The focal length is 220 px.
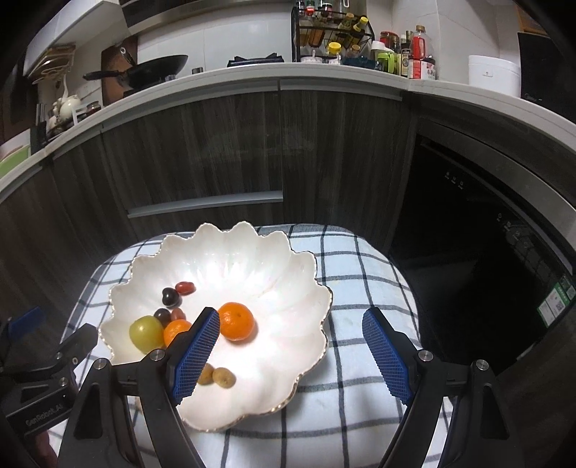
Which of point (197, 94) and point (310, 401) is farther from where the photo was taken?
point (197, 94)

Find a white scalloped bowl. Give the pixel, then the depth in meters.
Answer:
(252,252), 0.325 meters

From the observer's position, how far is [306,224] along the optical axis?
0.433 metres

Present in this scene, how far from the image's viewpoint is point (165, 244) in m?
0.302

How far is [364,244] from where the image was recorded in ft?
1.261

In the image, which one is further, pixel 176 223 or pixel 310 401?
pixel 176 223

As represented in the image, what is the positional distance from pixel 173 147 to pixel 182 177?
101 millimetres

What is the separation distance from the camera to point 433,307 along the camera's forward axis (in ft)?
1.759

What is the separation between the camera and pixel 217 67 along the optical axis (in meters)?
0.697

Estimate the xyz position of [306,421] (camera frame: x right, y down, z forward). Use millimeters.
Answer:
(16, 177, 176)

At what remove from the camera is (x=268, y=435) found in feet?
0.539

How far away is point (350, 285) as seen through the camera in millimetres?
315

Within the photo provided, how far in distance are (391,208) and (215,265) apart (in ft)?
2.117

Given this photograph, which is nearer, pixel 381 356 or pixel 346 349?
pixel 381 356

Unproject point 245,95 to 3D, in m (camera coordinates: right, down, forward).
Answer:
(-0.119, -0.399, 0.473)

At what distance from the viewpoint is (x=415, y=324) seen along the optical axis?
10.11 inches

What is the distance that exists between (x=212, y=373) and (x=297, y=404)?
3.81 inches

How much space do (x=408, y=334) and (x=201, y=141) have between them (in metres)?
0.653
